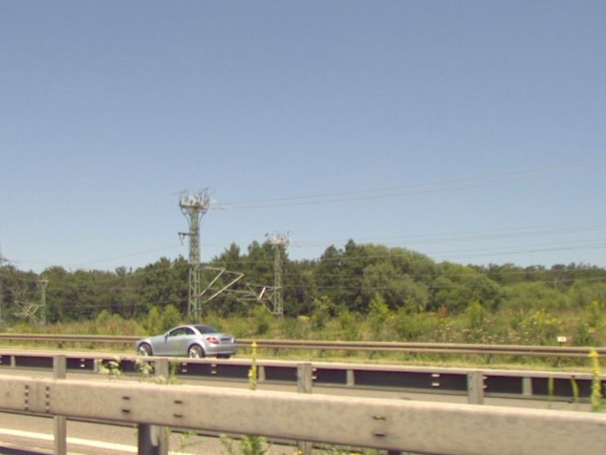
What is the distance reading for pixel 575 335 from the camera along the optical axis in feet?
101

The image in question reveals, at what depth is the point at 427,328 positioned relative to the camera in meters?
34.3

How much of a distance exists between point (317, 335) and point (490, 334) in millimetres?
7363

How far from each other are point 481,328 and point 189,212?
33.8 metres

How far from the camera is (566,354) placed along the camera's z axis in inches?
1028

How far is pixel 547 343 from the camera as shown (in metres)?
29.8

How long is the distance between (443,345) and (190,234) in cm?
3718

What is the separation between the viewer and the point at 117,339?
41850 mm

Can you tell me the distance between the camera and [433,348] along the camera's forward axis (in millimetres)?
28073

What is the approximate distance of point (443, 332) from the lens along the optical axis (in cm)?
3399

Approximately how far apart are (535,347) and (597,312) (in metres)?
6.17

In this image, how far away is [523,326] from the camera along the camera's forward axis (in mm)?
32782

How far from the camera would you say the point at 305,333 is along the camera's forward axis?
123 ft

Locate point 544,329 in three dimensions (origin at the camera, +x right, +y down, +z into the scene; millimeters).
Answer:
(8418, 3630, 31125)

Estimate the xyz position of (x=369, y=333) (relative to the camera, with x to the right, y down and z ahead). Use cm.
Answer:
(274, 448, 3592)

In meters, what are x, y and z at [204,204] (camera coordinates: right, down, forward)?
(-7.62, -1.75, 62.20)
